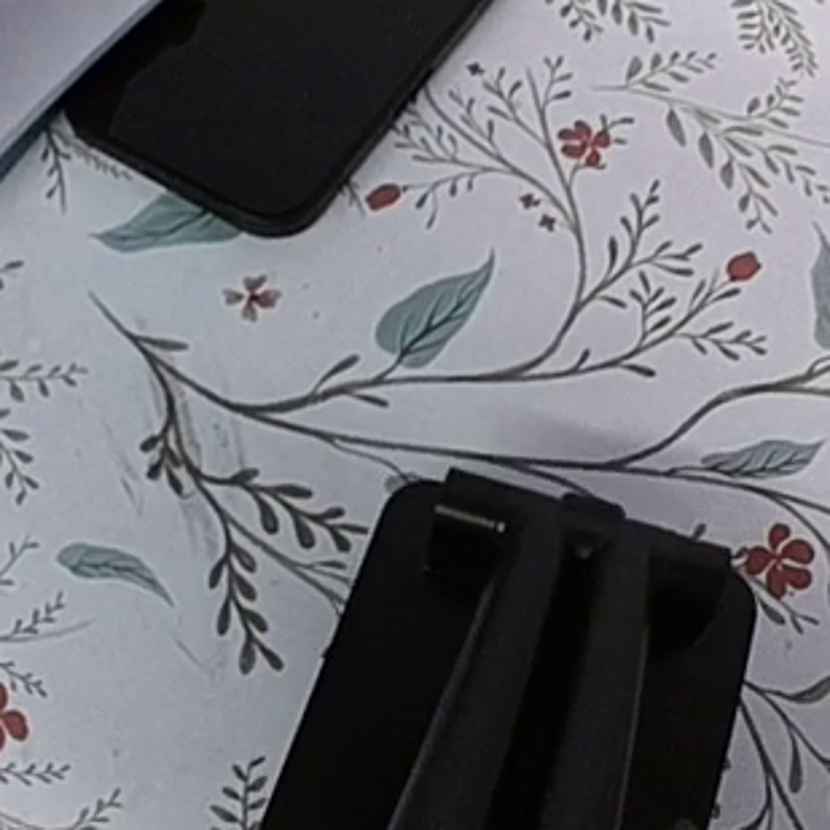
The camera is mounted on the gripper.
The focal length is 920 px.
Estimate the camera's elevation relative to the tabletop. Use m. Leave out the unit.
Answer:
0.175
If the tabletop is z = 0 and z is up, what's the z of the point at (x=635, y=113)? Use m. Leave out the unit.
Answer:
0.000
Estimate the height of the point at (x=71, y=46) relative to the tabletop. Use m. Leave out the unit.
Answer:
0.017
